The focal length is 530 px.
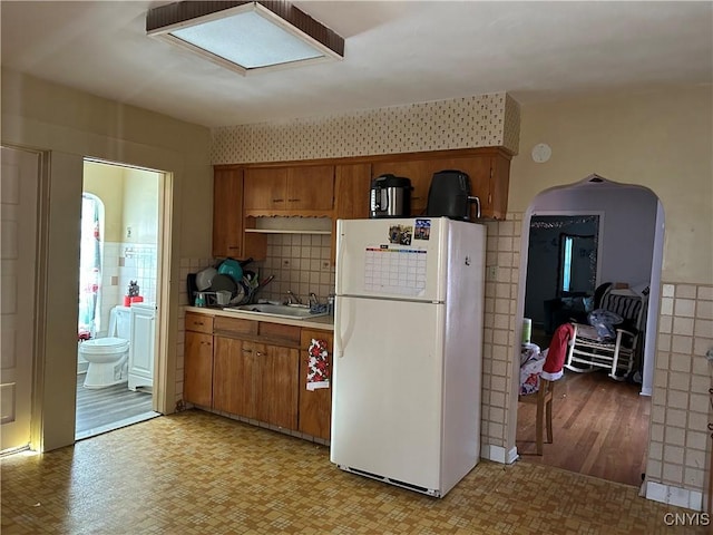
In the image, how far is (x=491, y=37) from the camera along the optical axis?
233 centimetres

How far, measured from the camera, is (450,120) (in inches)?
130

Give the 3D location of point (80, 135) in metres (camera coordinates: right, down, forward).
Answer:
(-1.80, -0.86, 3.44)

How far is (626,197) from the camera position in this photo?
717 cm

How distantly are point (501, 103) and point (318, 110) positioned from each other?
128 cm

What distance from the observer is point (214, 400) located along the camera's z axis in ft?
13.5

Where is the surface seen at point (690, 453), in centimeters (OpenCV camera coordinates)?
(184, 102, 290)

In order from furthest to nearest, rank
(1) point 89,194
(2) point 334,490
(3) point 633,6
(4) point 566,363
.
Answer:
(4) point 566,363
(1) point 89,194
(2) point 334,490
(3) point 633,6

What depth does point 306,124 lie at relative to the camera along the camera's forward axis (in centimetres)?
390

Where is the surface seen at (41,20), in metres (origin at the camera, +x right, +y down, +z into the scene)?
(-1.40, -1.10, 2.35)

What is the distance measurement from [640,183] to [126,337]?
15.2 feet

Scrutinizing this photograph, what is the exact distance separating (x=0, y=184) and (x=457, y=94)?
280cm

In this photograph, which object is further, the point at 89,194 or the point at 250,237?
the point at 89,194

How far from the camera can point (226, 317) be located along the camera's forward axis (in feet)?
13.3

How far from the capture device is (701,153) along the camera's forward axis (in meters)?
2.88

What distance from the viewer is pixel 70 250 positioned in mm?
3445

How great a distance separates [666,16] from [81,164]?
11.0 feet

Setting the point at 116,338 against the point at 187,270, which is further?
the point at 116,338

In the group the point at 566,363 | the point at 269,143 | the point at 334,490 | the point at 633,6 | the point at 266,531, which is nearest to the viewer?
the point at 633,6

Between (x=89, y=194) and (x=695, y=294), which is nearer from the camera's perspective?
(x=695, y=294)

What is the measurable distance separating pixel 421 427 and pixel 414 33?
2.01m

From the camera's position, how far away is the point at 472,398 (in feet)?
10.8

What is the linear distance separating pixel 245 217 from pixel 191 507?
2271mm
